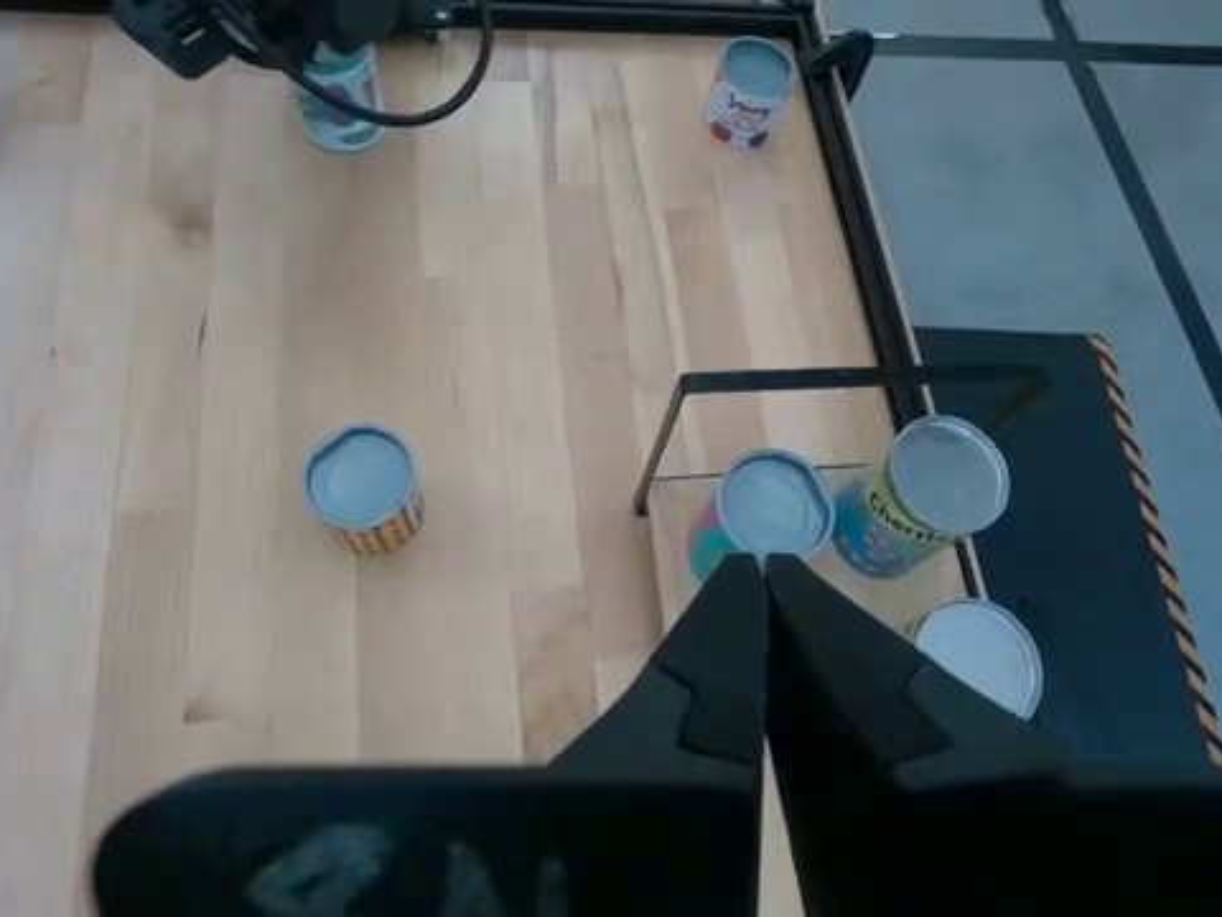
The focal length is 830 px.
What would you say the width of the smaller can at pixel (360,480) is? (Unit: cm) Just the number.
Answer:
6.1
